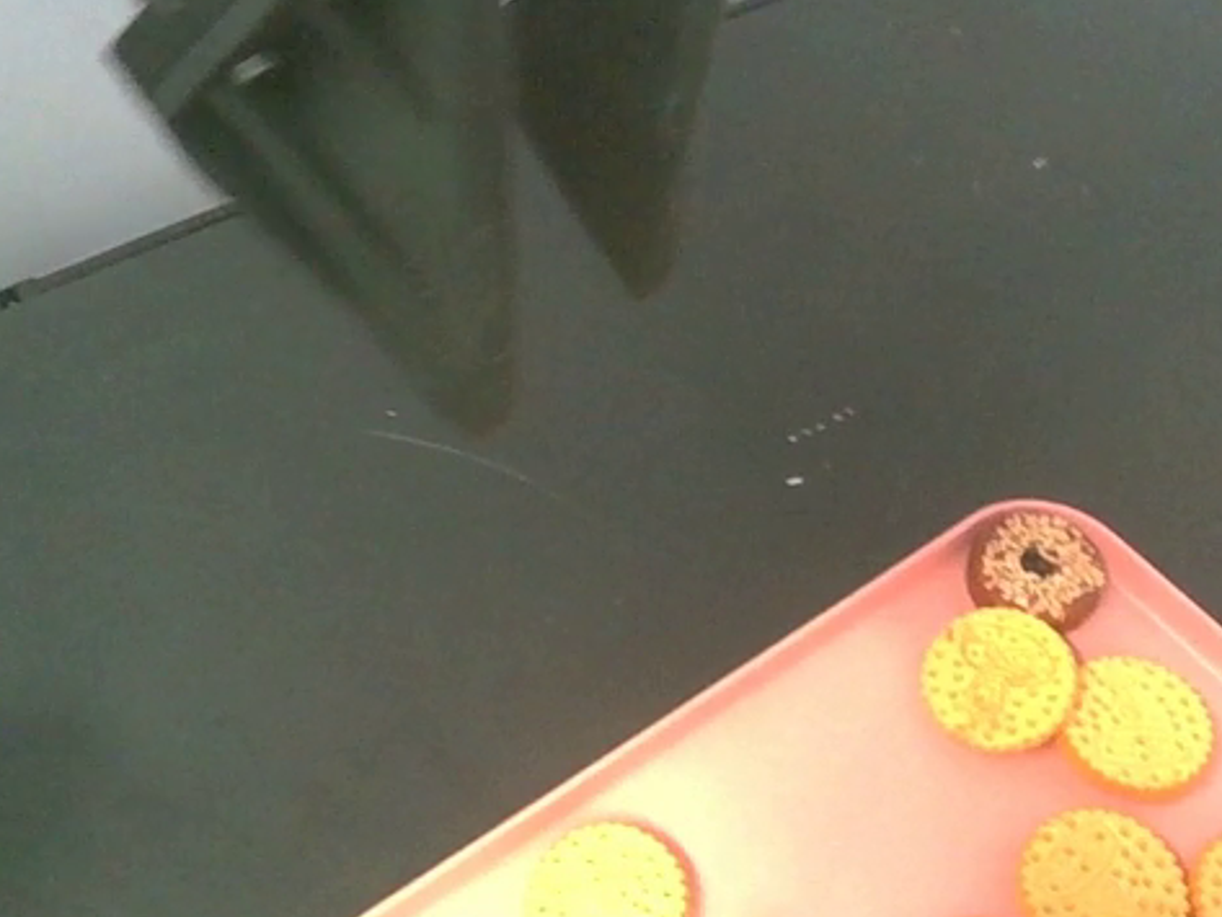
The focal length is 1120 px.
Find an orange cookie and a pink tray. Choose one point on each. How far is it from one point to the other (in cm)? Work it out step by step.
Orange cookie: at (1101, 866), depth ~ 32.1 cm
Pink tray: at (851, 825), depth ~ 34.0 cm
Offset across the image ~ 6.9 cm
Depth offset = 34.0 - 32.1 = 1.9 cm
Straight-line distance = sqrt(offset across the image**2 + depth offset**2) = sqrt(6.9**2 + 1.9**2) = 7.2 cm
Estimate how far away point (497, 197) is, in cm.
17.7
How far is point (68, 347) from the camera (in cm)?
47.9
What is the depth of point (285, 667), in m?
0.38
